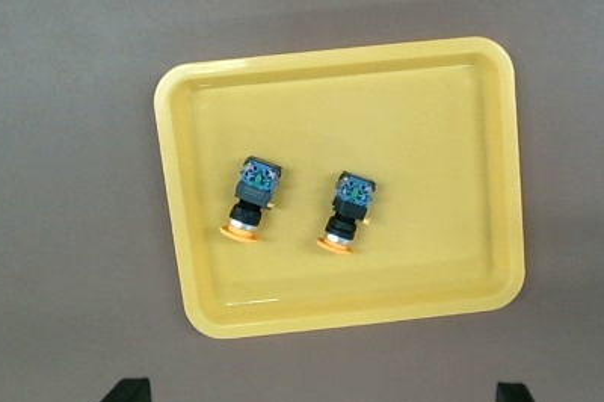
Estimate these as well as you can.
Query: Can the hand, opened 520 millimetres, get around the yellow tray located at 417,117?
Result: Yes
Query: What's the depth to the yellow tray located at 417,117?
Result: Roughly 571 millimetres from the viewpoint.
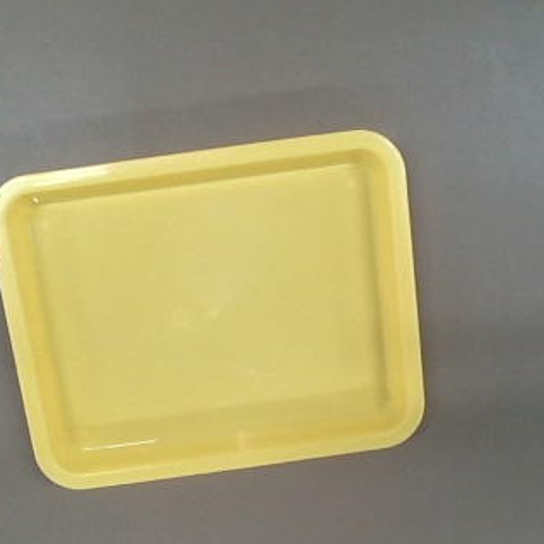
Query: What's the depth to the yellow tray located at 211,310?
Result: Roughly 566 millimetres from the viewpoint.
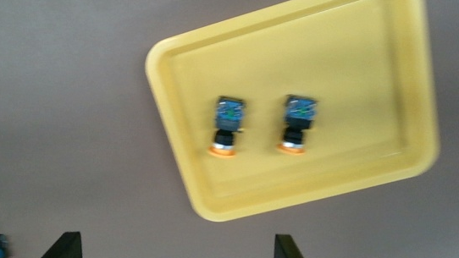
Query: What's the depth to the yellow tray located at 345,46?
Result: Roughly 417 millimetres from the viewpoint.
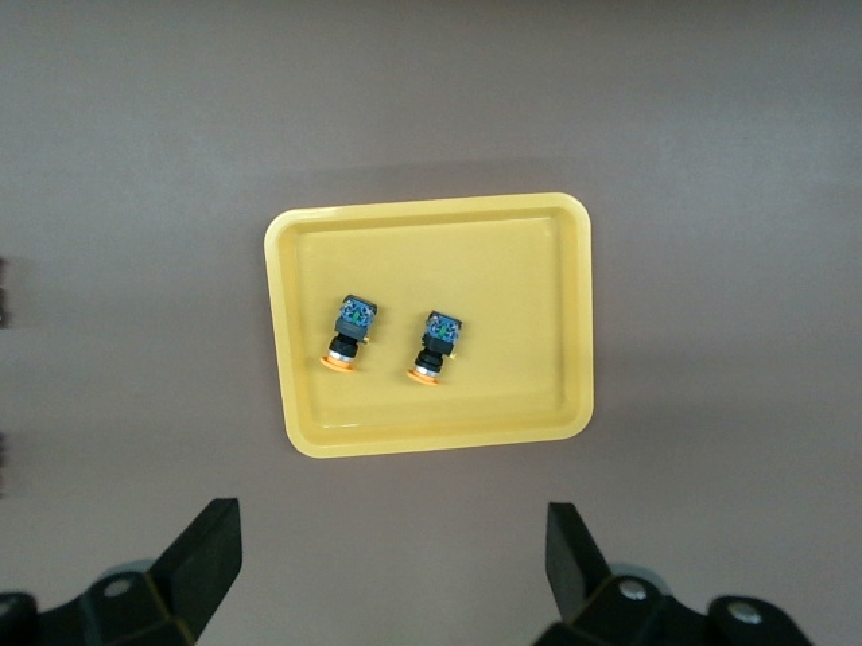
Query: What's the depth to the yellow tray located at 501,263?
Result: Roughly 563 millimetres from the viewpoint.
